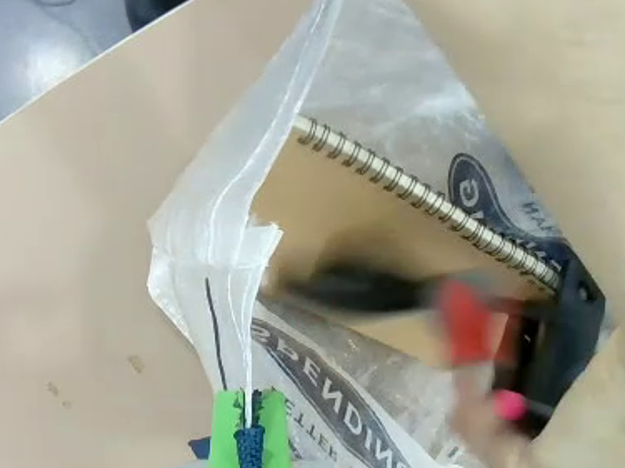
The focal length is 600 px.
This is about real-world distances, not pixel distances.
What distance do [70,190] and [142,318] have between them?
0.325ft

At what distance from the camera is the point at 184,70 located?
16.12 inches

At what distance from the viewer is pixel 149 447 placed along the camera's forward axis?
0.378 meters

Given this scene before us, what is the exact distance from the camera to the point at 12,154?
0.373 metres

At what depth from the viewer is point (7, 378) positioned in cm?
35.8

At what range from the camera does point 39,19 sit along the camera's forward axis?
1.209 meters

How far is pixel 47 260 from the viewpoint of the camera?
14.68 inches

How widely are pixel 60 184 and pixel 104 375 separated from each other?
13.2 cm

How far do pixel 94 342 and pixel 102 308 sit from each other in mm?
23

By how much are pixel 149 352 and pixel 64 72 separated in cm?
103.0

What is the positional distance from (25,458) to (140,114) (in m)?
0.250

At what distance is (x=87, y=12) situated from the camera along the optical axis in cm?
123.9

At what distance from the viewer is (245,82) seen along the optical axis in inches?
16.54

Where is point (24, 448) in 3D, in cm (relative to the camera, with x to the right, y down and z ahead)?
(-19.2, 14.4, 35.6)

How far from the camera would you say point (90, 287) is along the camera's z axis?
1.243ft

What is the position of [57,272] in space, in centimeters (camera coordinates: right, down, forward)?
(-16.8, 2.5, 37.4)

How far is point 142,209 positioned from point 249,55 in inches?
5.30

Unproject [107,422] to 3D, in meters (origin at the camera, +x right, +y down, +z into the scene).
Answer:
(-0.135, 0.125, 0.372)
